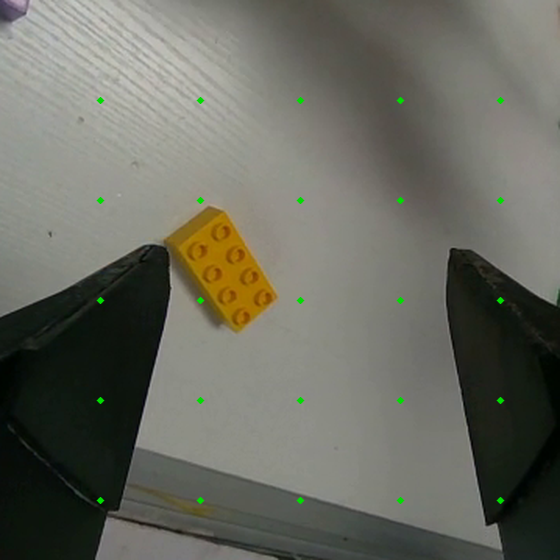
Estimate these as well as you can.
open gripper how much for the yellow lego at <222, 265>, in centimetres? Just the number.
3.4
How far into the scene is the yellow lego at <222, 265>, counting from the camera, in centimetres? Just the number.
32.9
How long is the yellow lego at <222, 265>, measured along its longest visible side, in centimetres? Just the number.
6.6
